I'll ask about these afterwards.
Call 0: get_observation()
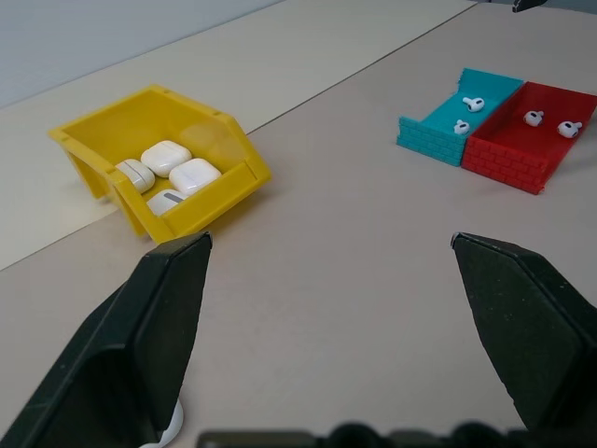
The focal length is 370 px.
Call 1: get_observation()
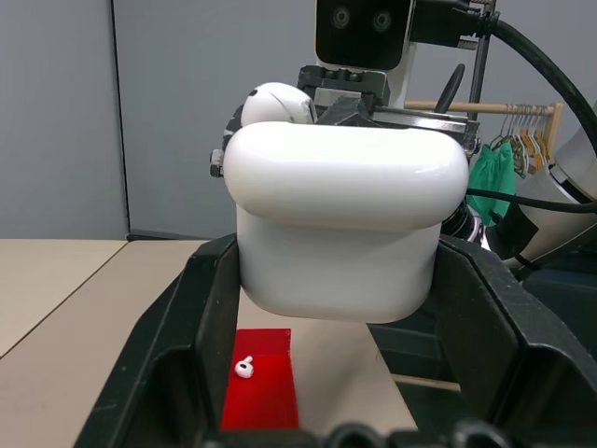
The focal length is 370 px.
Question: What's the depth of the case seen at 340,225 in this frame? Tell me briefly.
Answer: 7.8 cm.

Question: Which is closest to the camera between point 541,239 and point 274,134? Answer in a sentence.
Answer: I'd say point 274,134.

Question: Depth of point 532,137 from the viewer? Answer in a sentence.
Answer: The depth is 99.3 cm.

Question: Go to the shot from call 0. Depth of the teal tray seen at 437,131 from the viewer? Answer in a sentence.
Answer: The camera is 33.4 cm from the teal tray seen at 437,131.

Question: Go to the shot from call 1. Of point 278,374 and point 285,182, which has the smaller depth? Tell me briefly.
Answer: Closer: point 285,182

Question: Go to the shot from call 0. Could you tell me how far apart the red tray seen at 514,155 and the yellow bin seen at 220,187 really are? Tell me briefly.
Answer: Best guess: 23.7 cm.

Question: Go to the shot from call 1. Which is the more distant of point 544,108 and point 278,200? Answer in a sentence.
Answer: Point 544,108 is the farther one.

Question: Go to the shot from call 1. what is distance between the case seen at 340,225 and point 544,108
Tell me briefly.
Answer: Best guess: 112.5 cm.

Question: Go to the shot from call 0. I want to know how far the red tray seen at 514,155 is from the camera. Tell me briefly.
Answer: Approximately 29.4 cm.

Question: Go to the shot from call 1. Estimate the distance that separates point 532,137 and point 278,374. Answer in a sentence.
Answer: It's about 100.4 cm.

